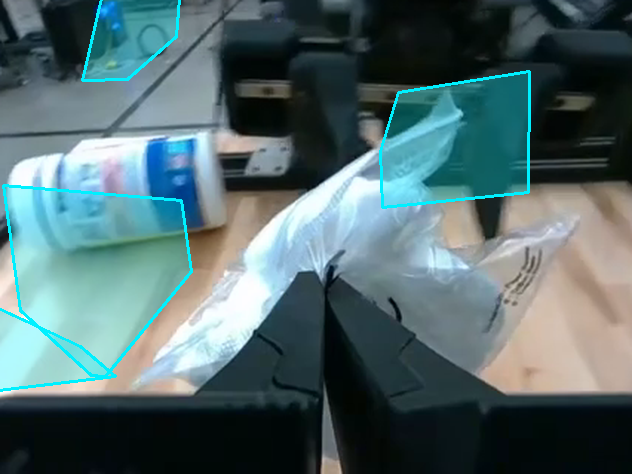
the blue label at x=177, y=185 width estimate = 4.8 cm.
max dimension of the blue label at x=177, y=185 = 9.4 cm.
